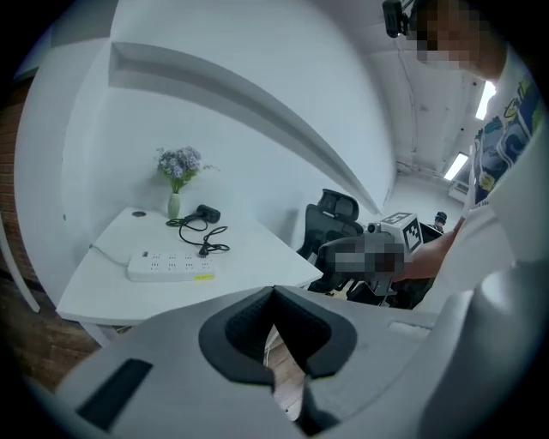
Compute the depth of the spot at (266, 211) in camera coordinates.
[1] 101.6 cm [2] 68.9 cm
1
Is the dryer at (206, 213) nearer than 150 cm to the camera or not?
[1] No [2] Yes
2
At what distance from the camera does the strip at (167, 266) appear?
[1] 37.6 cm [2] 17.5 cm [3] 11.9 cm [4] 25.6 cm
4
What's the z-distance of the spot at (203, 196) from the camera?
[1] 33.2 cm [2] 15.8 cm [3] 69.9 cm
3
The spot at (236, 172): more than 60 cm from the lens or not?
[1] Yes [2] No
1
